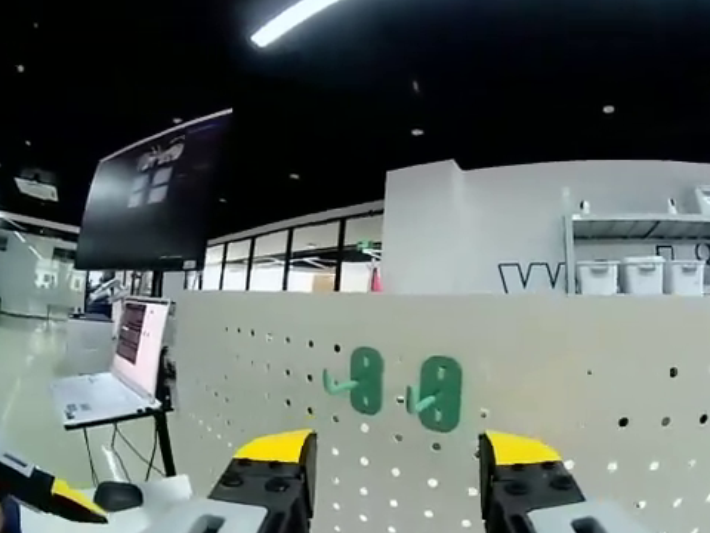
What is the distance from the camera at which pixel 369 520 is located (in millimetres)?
172

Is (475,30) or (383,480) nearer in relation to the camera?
(383,480)

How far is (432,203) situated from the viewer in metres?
2.818

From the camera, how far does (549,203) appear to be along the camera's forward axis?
7.368ft

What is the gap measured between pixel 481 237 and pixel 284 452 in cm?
273.1

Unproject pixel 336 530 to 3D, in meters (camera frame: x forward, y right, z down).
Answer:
(0.187, -0.023, 0.212)

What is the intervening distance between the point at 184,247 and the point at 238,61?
219.1cm

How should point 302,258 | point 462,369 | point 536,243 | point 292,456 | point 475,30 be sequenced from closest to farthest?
point 292,456, point 462,369, point 475,30, point 536,243, point 302,258

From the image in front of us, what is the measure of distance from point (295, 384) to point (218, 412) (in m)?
0.151

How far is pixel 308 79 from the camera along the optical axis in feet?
7.132

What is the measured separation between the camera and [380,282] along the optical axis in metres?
2.941

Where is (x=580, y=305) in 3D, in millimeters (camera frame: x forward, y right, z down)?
(123, 109, 18)

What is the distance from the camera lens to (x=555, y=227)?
2.189 metres

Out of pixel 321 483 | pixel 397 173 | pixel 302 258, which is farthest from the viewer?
pixel 302 258

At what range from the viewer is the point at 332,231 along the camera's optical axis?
430.9 cm

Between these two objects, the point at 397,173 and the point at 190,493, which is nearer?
the point at 190,493

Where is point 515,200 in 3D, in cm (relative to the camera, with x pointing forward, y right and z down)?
(243.7, 138.0, -59.9)

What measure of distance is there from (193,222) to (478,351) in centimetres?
57.3

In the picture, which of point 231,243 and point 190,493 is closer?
point 190,493

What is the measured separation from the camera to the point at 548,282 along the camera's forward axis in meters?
2.164

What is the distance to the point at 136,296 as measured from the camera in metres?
0.747

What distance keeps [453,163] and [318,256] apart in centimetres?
229.7

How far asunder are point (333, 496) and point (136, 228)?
70.1cm
